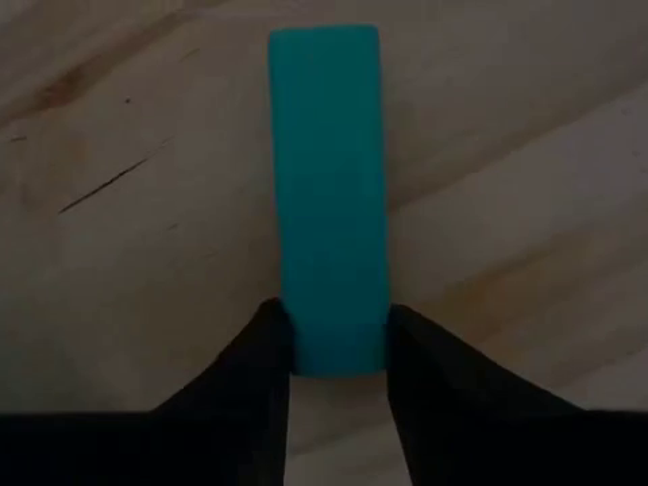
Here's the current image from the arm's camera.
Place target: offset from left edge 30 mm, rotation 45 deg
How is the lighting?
very dim

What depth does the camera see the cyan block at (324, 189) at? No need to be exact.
About 10cm.

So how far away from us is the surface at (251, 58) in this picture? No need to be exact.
Somewhere near 11cm.

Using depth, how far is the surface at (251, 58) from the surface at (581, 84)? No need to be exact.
Looks like 8cm.

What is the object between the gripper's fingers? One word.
block

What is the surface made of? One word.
wood

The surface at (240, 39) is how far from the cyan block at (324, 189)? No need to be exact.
Estimated: 4cm.

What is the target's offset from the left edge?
30 mm

